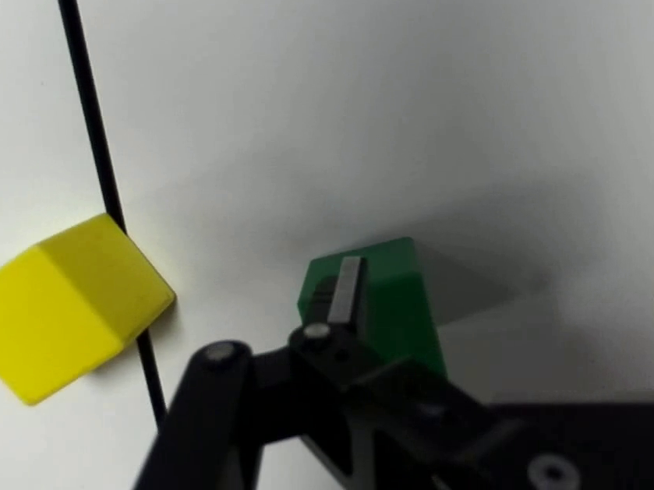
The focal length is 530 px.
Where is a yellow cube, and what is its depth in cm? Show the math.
Location: (49, 317)
Edge pixels: (22, 253), (100, 363)
Apparent size = √((100 - 22)² + (363 - 253)²) = 135 px
True size ≈ 4.9 cm
Distance = focal length · true size / apparent size = 530 · 4.9 / 135 = 19.2 cm
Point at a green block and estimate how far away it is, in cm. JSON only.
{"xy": [402, 336], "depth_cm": 20.6}
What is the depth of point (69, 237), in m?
0.208
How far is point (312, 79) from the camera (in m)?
0.230
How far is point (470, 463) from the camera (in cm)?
7.2
